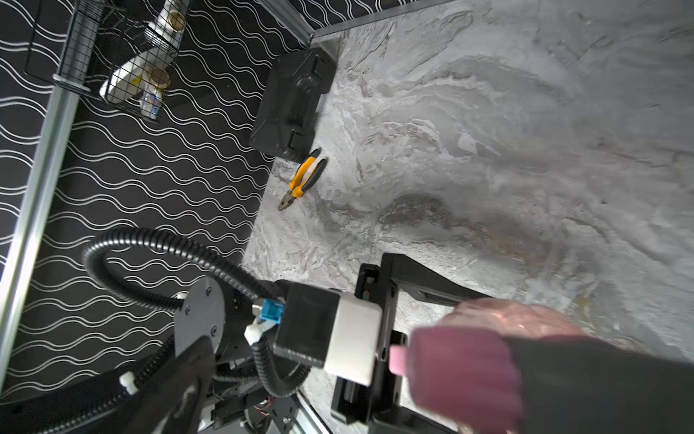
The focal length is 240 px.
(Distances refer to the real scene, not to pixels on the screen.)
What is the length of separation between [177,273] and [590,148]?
813 mm

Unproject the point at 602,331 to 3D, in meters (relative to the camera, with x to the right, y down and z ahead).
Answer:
(0.263, 0.109, 0.240)

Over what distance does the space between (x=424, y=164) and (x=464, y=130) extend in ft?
0.234

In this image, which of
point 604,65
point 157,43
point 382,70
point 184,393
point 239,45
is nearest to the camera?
point 184,393

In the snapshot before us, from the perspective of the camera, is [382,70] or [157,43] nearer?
[157,43]

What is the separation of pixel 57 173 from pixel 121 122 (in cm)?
13.7

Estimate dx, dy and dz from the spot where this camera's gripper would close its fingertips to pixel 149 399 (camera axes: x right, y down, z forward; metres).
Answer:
(-0.053, -0.002, -0.027)

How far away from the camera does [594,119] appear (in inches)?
10.64

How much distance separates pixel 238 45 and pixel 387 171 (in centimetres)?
49.0

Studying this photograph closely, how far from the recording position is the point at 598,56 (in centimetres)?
27.8

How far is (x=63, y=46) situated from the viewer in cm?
40.1

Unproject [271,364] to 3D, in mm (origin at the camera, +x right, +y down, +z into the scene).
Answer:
(-38, 82, 141)

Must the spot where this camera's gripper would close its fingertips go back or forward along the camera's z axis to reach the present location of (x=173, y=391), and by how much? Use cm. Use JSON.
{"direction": "back", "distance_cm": 2.1}

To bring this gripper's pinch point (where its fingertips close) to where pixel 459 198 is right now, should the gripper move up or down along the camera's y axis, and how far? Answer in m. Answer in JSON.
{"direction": "up", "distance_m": 0.070}

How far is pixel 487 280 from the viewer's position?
30.8cm

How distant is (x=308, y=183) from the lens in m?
0.543

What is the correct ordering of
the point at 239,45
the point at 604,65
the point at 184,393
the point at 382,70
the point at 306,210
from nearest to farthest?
the point at 184,393 < the point at 604,65 < the point at 382,70 < the point at 306,210 < the point at 239,45

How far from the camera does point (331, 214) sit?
49.9cm

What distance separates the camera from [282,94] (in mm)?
576

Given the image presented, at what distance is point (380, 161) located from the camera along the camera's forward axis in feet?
1.453

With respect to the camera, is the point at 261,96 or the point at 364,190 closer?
the point at 364,190

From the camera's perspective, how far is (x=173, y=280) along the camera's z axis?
0.628m

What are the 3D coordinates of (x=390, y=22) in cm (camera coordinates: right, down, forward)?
(11.0, -35.7, 48.8)

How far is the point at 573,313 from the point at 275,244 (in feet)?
1.737

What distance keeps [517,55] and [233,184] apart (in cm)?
64.5

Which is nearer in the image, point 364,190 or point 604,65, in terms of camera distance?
point 604,65

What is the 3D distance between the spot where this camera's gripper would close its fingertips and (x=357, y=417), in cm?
9.8
